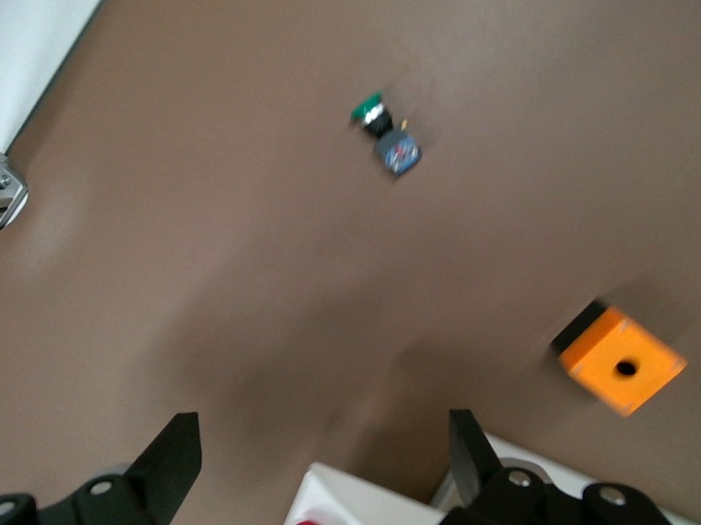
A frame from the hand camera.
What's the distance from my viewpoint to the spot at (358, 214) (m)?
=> Roughly 0.471 m from the viewpoint.
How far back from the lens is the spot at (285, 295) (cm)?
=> About 50.8 cm from the camera.
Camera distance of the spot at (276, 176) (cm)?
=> The spot at (276, 176) sits about 47.1 cm away.
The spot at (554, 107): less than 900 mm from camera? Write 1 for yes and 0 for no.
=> 1
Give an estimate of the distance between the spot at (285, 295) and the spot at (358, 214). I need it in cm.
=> They're about 13.2 cm apart.
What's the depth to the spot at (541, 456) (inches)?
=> 20.4 in, roughly.
